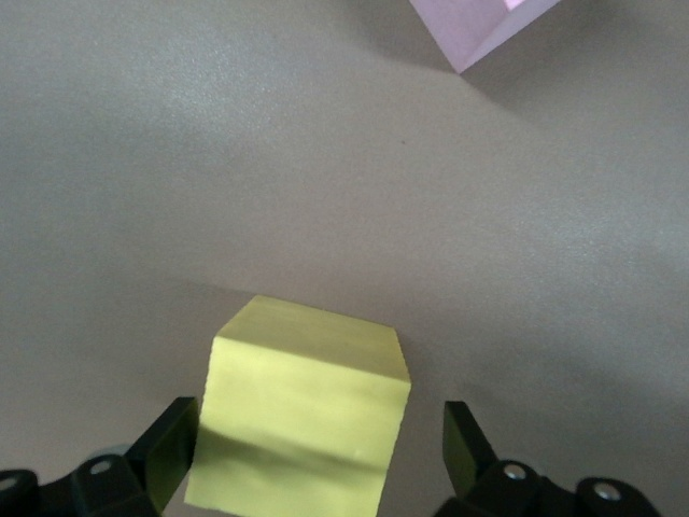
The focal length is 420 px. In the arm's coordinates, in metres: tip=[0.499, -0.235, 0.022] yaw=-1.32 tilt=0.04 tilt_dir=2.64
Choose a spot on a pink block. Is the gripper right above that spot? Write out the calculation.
Pink block: at (467, 27)
Where the gripper would land: (321, 420)
Error right in the image ≈ 0.054 m
Error up in the image ≈ 0.143 m
Image right, in the arm's axes = (cos(yaw), sin(yaw)) = (cos(-1.32), sin(-1.32)) = (0.248, -0.969)
Image up, in the arm's axes = (-sin(yaw), cos(yaw)) = (0.969, 0.248)
Move = error right × image right + error up × image up = 0.054 × (0.248, -0.969) + 0.143 × (0.969, 0.248) = (0.152, -0.017) m
Target = tip + move = (0.499, -0.235) + (0.152, -0.017) = (0.651, -0.252) m
Length of the move = √(0.152² + (-0.017)²) = 0.153 m
Lined up (within 0.02 m)? 0.153 ≥ 0.02, so no
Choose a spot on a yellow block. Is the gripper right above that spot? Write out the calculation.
Yellow block: at (305, 399)
Where the gripper would land: (321, 420)
Error right in the image ≈ -0.001 m
Error up in the image ≈ 0.023 m
Image right, in the arm's axes = (cos(yaw), sin(yaw)) = (cos(-1.32), sin(-1.32)) = (0.248, -0.969)
Image up, in the arm's axes = (-sin(yaw), cos(yaw)) = (0.969, 0.248)
Move = error right × image right + error up × image up = -0.001 × (0.248, -0.969) + 0.023 × (0.969, 0.248) = (0.022, 0.007) m
Target = tip + move = (0.499, -0.235) + (0.022, 0.007) = (0.521, -0.228) m
Length of the move = √(0.022² + 0.007²) = 0.023 m
Lined up (within 0.02 m)? 0.023 ≥ 0.02, so no
